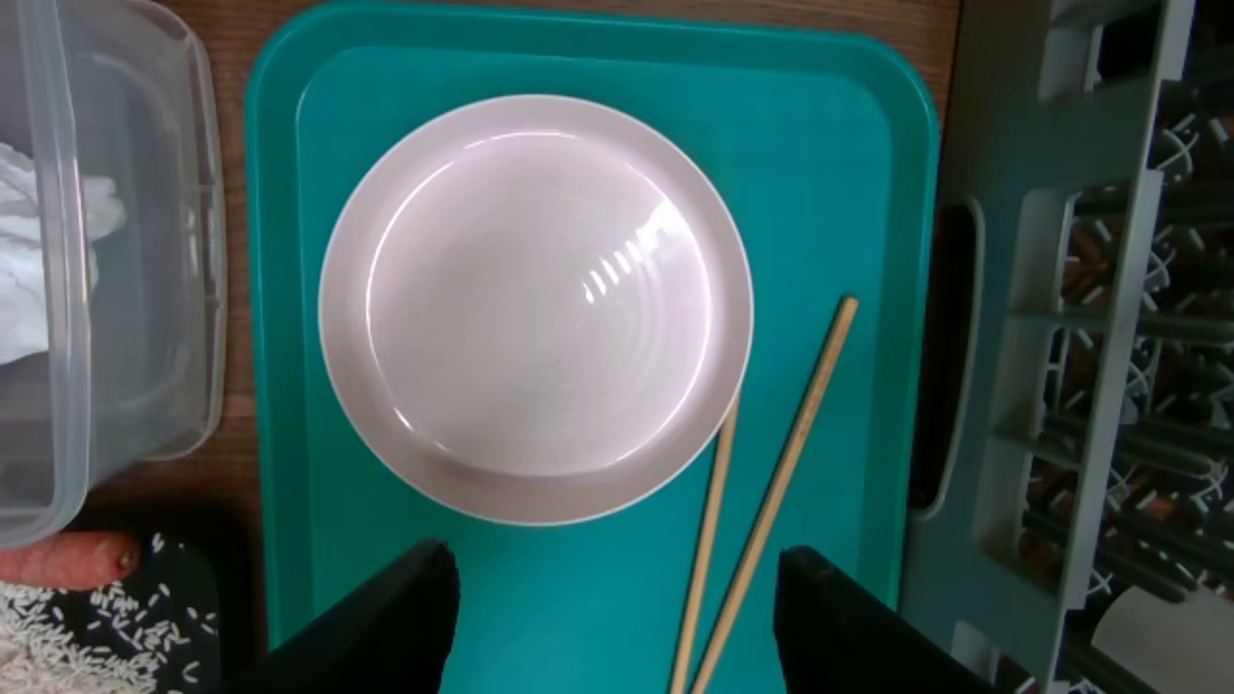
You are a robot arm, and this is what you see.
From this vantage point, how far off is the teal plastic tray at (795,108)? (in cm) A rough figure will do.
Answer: 29 cm
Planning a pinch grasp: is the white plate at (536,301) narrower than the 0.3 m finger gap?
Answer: yes
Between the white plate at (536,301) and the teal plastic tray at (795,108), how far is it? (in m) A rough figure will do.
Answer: 0.15 m
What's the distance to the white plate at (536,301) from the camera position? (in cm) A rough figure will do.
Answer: 28 cm
